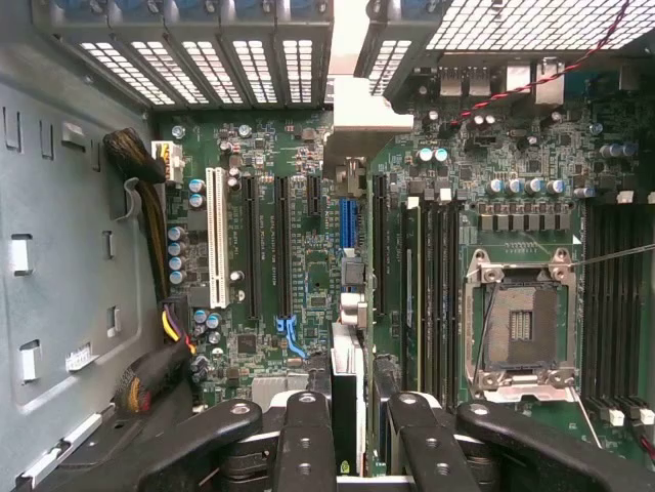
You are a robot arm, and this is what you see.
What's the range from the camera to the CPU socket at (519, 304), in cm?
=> Its depth is about 26.7 cm.
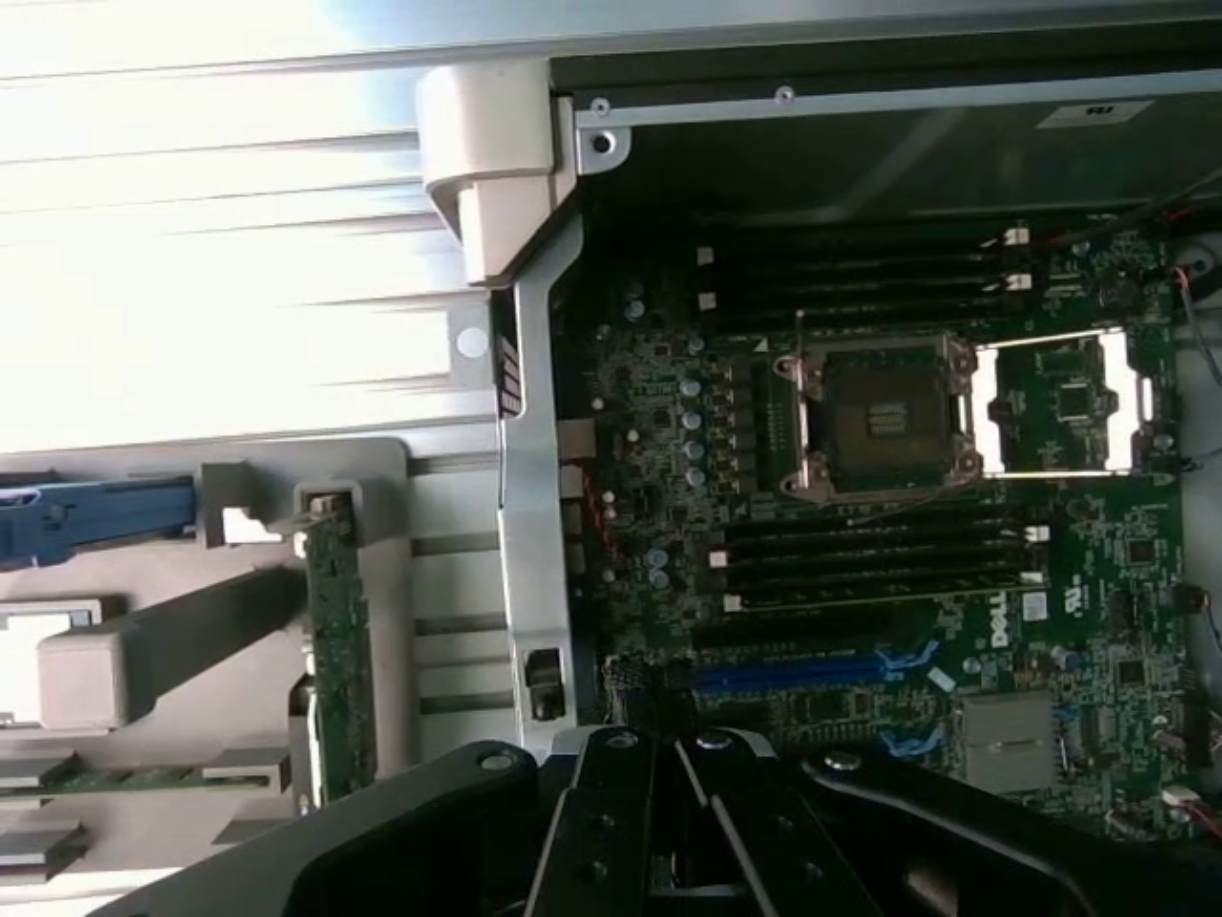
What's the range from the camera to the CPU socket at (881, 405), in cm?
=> Its depth is about 35.1 cm.
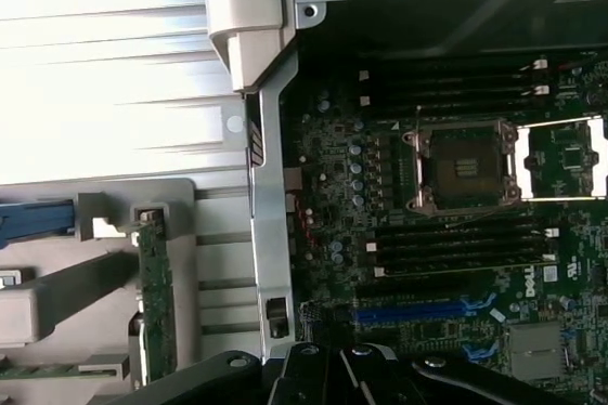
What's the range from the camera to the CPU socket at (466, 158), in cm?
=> Its depth is about 35.2 cm.
